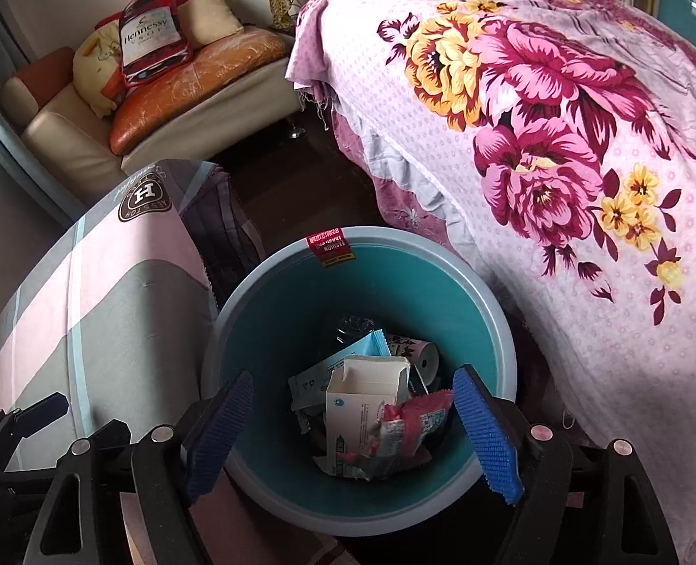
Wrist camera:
[request] What is the depth value of the round teal bin located at (373, 267)?
[reply] ~28.0 cm
[request] Estimate the camera's range to the red snack wrapper located at (414, 420).
[reply] ~25.0 cm
[request] Check whether the distance from the camera to the floral pink bedspread located at (587, 140) exceeds 8 cm. True or false?
[reply] True
[request] How far is the spot at (280, 402) from me, looking through this camera?
[reply] ~31.5 cm
